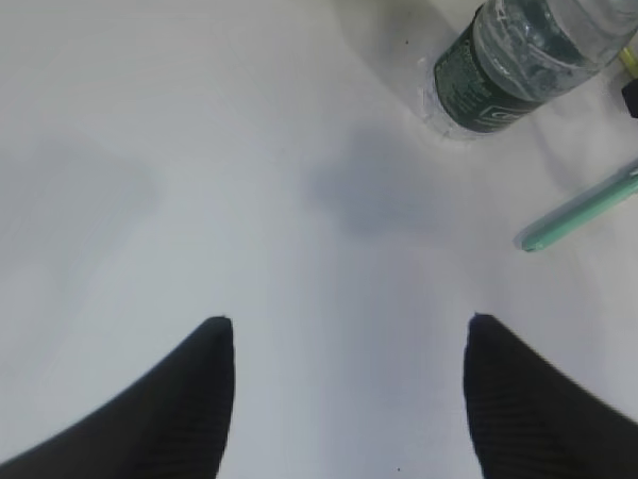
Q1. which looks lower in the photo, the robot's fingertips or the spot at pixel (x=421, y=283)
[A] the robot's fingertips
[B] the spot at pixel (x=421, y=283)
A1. A

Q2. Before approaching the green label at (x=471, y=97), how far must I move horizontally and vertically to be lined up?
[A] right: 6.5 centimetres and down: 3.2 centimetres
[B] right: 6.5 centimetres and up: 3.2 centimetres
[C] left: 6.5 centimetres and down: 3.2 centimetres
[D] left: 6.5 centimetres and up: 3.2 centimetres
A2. B

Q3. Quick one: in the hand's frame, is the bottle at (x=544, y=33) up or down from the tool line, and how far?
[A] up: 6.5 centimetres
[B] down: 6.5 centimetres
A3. A

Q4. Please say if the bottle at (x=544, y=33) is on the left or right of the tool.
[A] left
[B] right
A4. B

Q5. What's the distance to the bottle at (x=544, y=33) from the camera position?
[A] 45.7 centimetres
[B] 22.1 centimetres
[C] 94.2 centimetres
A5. B

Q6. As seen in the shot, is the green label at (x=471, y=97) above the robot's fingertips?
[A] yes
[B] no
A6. A

